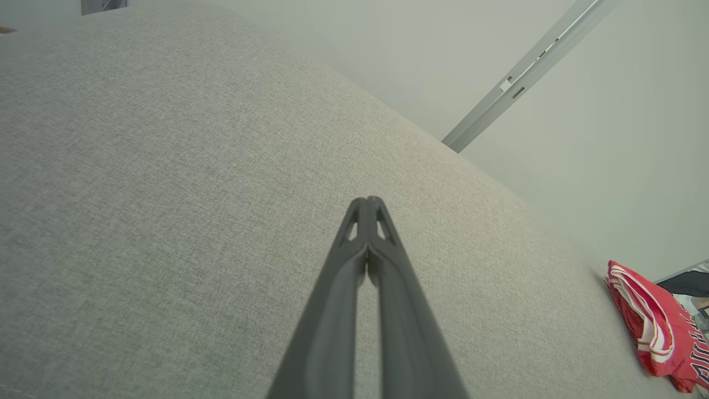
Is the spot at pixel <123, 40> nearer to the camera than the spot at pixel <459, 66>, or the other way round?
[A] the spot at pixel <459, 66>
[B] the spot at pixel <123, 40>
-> [B] the spot at pixel <123, 40>
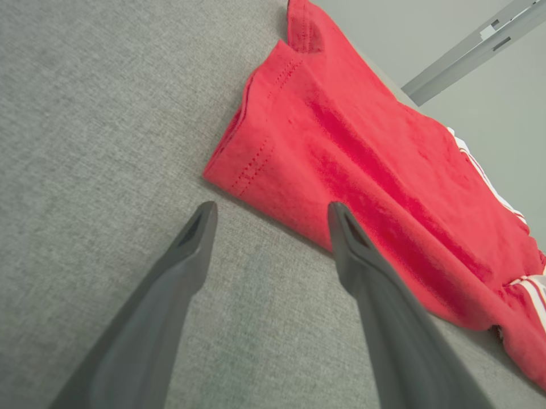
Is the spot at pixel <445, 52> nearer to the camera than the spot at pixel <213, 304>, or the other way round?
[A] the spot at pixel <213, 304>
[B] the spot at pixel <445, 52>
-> [A] the spot at pixel <213, 304>
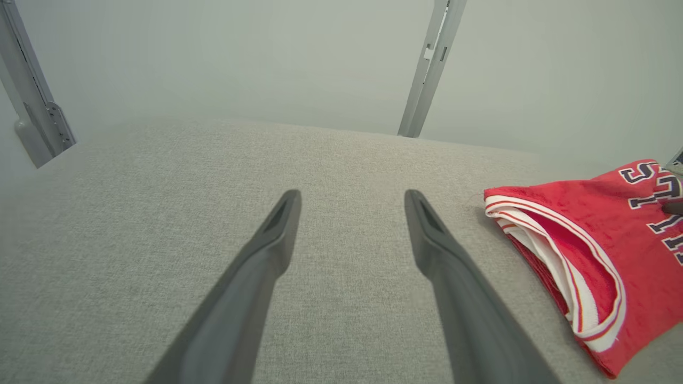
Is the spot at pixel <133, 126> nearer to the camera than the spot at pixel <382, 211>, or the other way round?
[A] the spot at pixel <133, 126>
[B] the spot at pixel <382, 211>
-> [B] the spot at pixel <382, 211>
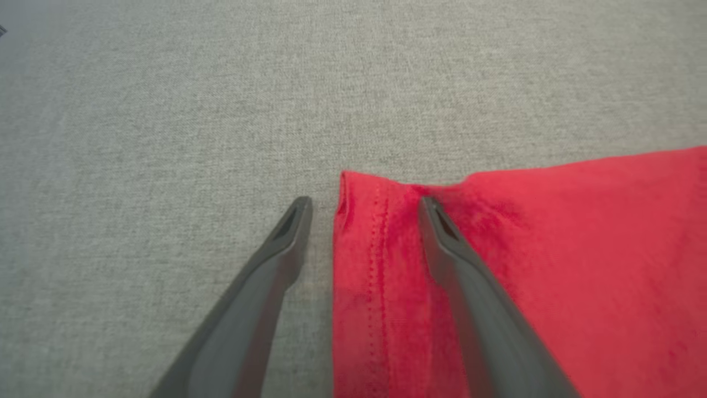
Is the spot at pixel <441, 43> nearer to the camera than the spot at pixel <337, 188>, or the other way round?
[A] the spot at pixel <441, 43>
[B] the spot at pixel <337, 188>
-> [B] the spot at pixel <337, 188>
